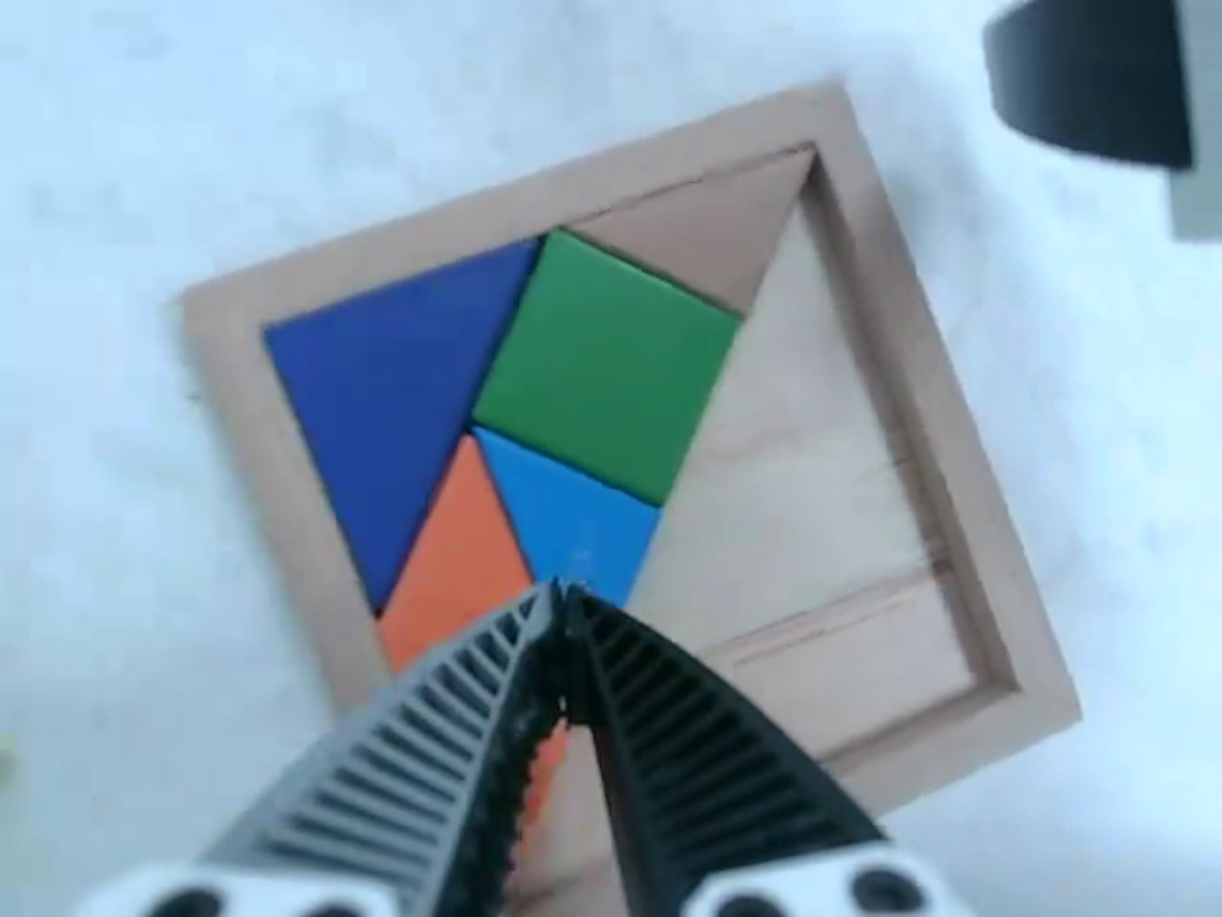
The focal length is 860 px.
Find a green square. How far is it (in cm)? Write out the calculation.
Pixel: (608, 362)
Opposite edges: (511, 324), (702, 411)
Apparent size = sqrt((702 - 511)^2 + (411 - 324)^2) = 210 px
Real size ≈ 3.6 cm
Depth = focal length * real size / apparent size = 860 * 3.6 / 210 = 14.7 cm
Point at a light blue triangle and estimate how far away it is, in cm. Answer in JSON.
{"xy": [569, 528], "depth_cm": 14.6}
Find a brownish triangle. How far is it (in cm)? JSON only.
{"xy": [715, 220], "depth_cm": 15.4}
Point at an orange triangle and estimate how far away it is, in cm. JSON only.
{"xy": [455, 575], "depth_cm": 14.3}
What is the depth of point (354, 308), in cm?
14.5
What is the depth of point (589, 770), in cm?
14.6
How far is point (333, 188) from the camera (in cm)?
15.5
